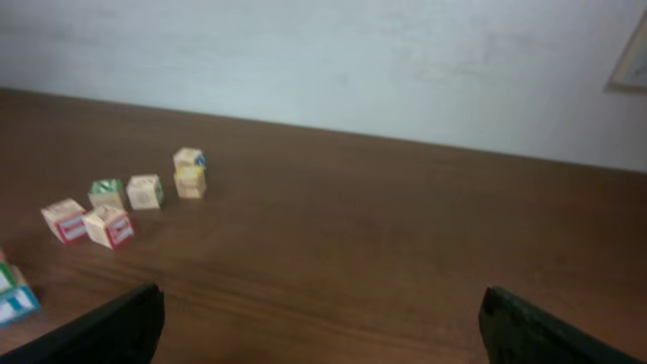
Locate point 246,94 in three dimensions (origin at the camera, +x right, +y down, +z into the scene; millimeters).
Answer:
(-148, -171, 650)

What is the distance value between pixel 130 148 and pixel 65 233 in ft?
0.73

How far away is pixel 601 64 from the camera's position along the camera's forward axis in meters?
0.50

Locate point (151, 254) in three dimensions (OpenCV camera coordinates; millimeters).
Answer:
(-176, 76, 339)

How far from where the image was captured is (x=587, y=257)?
378 mm

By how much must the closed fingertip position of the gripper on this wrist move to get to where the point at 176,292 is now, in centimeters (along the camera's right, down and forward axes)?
(-13.3, 6.9, 20.7)

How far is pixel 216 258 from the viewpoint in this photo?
341 mm

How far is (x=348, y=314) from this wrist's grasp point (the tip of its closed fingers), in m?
0.22

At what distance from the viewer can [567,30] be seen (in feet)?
1.60

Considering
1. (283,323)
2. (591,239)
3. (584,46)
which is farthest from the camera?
(584,46)

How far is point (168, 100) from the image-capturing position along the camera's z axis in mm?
693

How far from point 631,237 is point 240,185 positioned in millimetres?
515

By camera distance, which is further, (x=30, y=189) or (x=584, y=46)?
(x=584, y=46)

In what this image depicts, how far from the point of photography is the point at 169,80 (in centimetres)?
66.9

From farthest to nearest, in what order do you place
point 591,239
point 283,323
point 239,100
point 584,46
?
point 239,100 → point 584,46 → point 591,239 → point 283,323

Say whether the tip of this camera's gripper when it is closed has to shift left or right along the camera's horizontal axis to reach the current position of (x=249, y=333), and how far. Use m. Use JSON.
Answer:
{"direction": "left", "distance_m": 0.059}

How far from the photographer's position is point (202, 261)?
1.106ft

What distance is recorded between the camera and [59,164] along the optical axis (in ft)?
1.57

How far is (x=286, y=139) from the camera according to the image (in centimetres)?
60.0

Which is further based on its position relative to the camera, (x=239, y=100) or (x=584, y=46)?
(x=239, y=100)

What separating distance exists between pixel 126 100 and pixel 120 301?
0.77 m

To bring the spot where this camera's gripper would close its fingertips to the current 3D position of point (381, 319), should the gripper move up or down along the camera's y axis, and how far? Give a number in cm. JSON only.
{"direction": "down", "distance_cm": 8.9}

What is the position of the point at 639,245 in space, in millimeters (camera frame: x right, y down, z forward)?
(393, 79, 401)

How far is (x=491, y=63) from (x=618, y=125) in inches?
9.38

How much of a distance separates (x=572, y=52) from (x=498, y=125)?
14.7cm

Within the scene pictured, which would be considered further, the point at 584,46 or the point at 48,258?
the point at 584,46

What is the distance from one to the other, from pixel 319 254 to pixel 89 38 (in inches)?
26.27
